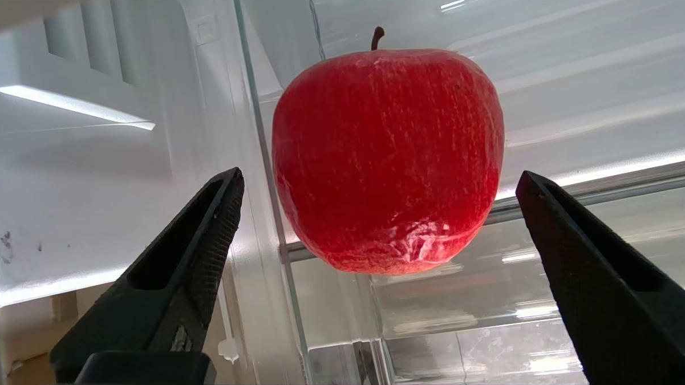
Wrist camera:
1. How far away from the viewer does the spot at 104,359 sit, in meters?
0.060 meters
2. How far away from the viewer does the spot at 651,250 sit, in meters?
0.194 meters
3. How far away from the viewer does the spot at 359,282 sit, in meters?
0.233 meters
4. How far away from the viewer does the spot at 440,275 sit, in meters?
0.221 meters
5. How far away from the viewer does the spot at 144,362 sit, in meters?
0.059 meters
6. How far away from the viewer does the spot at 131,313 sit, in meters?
0.069 meters
